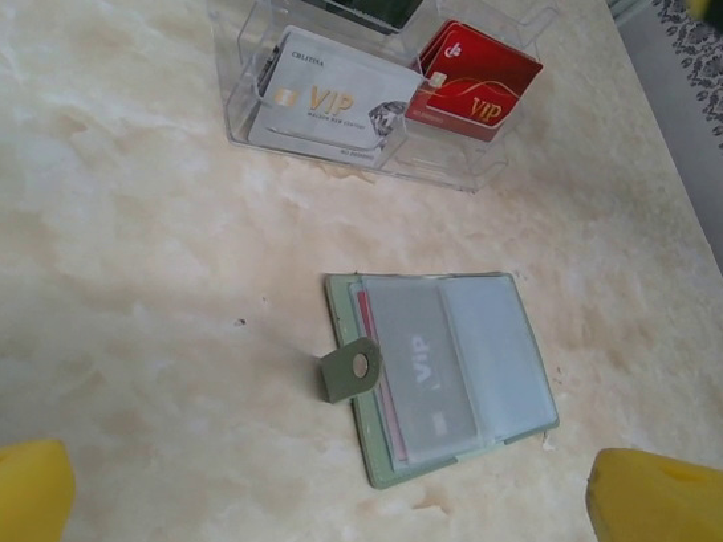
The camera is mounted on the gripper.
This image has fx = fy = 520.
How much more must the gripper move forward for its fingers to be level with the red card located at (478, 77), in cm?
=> 27.1 cm
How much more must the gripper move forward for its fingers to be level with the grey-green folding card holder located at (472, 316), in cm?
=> 20.1 cm
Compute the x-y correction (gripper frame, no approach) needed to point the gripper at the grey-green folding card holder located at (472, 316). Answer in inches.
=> right 3.3 in / down 3.3 in
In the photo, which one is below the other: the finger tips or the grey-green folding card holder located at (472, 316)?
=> the finger tips
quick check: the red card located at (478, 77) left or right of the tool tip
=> right
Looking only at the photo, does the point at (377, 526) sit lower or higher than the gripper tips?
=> lower
